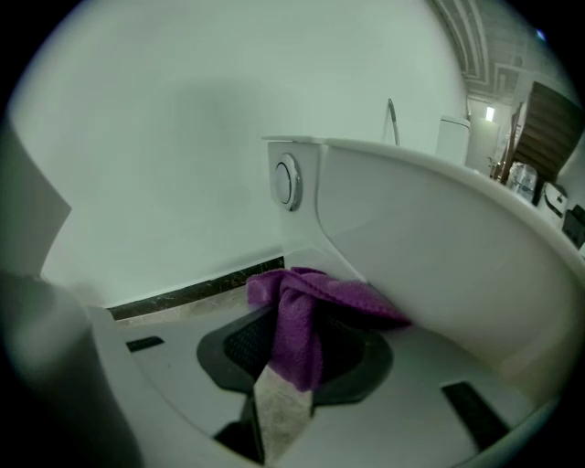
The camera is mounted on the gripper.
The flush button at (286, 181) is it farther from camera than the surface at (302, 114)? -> No.
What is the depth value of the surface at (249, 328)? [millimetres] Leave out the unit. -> 66
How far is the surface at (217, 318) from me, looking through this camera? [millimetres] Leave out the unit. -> 423
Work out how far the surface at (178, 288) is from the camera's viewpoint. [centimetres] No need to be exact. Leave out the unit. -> 43
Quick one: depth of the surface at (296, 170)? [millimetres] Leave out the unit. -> 105
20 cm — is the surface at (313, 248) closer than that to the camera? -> Yes.
